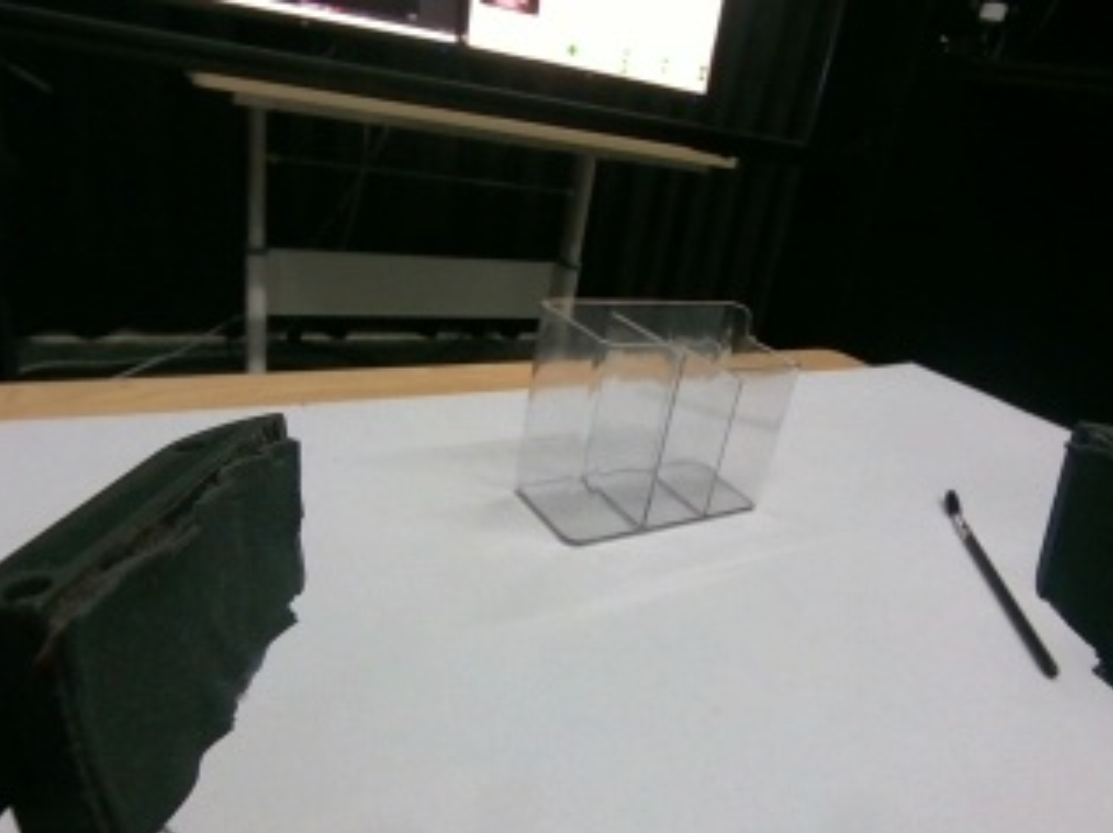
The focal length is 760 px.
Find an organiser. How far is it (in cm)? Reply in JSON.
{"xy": [652, 421], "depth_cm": 35.0}
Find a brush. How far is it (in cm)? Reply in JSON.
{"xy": [999, 582], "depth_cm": 39.0}
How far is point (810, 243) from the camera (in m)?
1.582
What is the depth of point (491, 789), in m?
0.229
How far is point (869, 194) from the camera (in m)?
1.484
